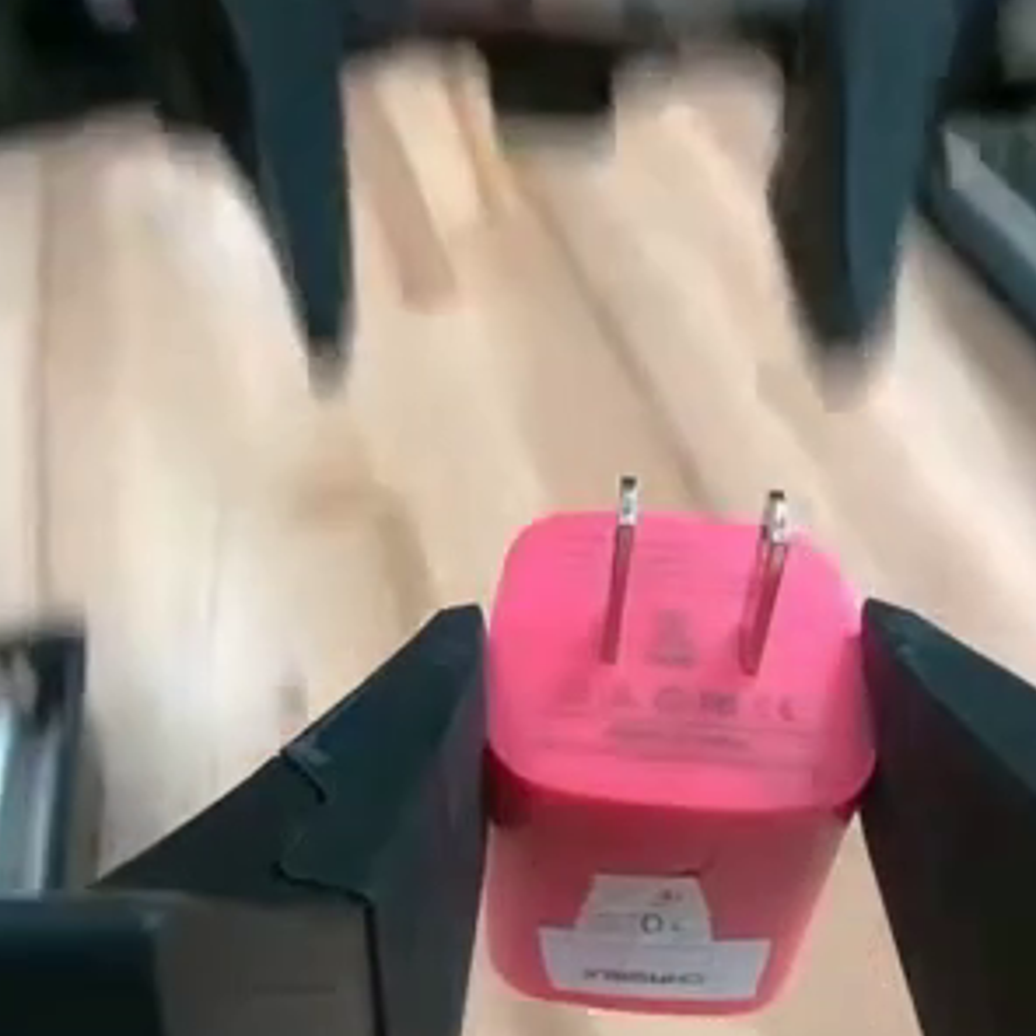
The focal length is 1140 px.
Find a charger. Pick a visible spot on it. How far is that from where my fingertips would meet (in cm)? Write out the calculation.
Where the fingertips would meet: at (693, 668), depth ~ 10.9 cm
Charger: at (677, 705), depth ~ 9.7 cm
Forward = object depth - fingertip depth = 9.7 - 10.9 = -1.2 cm
Right of the fingertips ~ -0.2 cm
Down from the fingertips ~ 0.1 cm
Straight-line distance = sqrt(forward**2 + right**2 + down**2) = sqrt((-1.2)**2 + (-0.2)**2 + 0.1**2) = 1.2 cm
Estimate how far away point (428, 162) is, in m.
0.522
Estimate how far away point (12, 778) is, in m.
0.288
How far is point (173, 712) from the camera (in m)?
0.336
